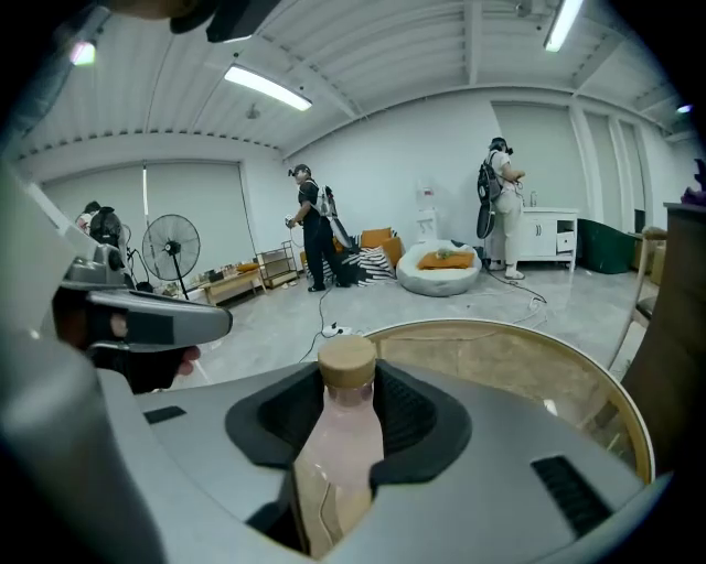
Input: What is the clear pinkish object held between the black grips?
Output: A bottle
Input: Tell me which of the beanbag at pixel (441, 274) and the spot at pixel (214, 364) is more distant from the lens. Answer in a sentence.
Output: The beanbag at pixel (441, 274) is farther.
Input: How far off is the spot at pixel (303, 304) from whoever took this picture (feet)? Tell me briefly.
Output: Close to 6.2 feet.
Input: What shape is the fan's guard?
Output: Round
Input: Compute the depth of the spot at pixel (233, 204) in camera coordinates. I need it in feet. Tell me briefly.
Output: About 8.3 feet from the camera.
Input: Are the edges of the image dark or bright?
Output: The edges and corners are mostly dark, as in a fisheye view.
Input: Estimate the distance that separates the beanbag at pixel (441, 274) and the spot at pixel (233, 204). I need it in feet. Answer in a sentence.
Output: I get 11.3 feet.
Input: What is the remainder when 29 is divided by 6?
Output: The remainder is 5.
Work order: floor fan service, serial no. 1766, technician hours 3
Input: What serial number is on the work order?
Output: 1766
